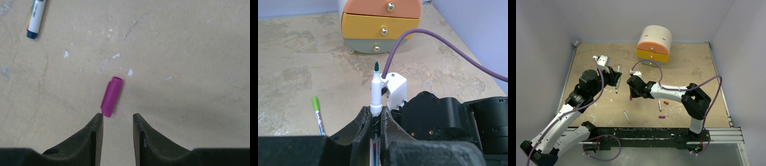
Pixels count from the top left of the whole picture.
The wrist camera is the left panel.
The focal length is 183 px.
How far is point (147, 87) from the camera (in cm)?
18.3
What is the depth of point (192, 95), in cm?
17.5
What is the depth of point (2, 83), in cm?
22.1
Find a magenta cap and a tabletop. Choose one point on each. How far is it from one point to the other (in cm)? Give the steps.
Magenta cap: at (111, 96), depth ≈ 18.5 cm
Tabletop: at (211, 57), depth ≈ 16.3 cm
Difference in the image plane ≈ 9.8 cm
Depth difference = 18.5 - 16.3 = 2.2 cm
Total distance = √(difference in the image plane² + depth difference²) = √(9.8² + 2.2²) = 10.0 cm
